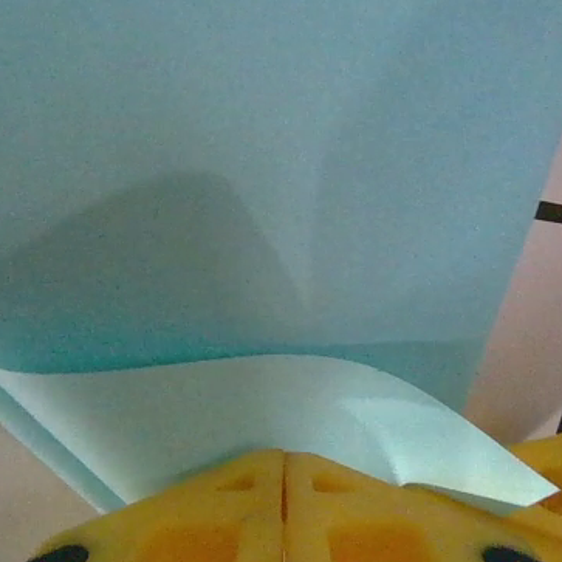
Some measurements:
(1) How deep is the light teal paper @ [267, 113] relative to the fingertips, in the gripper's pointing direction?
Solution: 15 millimetres
